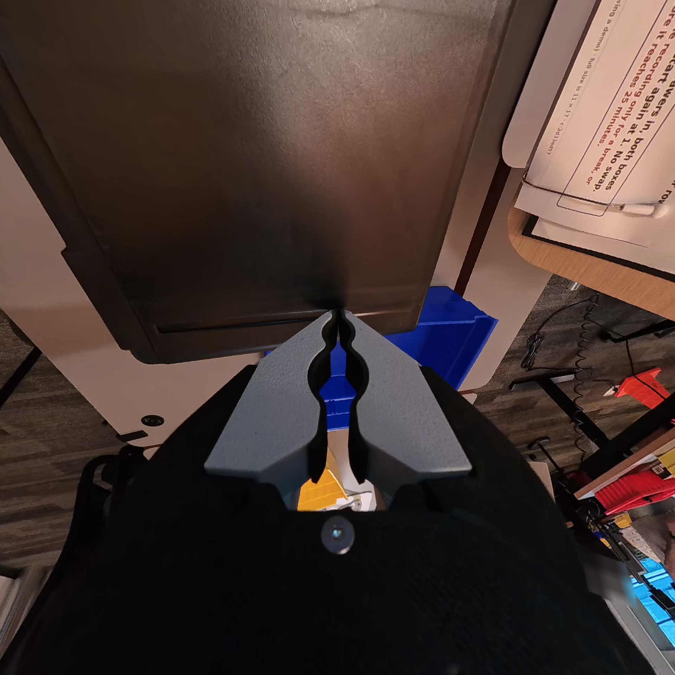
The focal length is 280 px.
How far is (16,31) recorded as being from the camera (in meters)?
0.07

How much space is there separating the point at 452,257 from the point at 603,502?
6.626 feet

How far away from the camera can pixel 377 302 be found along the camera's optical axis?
6.08 inches

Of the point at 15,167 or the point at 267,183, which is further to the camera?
the point at 15,167

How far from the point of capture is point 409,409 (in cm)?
7.9

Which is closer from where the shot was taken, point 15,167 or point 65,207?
point 65,207

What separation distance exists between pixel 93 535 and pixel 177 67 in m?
1.26

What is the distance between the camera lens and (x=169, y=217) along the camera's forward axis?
4.13 inches

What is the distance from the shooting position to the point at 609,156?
20.8 centimetres

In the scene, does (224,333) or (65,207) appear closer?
(65,207)

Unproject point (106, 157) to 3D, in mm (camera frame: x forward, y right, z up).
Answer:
(90, -73, 57)

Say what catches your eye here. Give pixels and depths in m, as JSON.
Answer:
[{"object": "blue bin", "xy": [445, 339], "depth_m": 0.444}, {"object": "pale counter", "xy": [36, 255], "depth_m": 0.292}]

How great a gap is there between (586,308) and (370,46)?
87.87 inches

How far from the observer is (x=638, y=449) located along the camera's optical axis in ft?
4.54

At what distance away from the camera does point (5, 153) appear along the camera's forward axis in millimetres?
237

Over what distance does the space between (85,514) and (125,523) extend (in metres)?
1.25

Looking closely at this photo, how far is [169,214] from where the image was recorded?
0.343 ft

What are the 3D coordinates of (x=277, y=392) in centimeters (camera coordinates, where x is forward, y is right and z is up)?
(8.4, -1.8, -1.6)
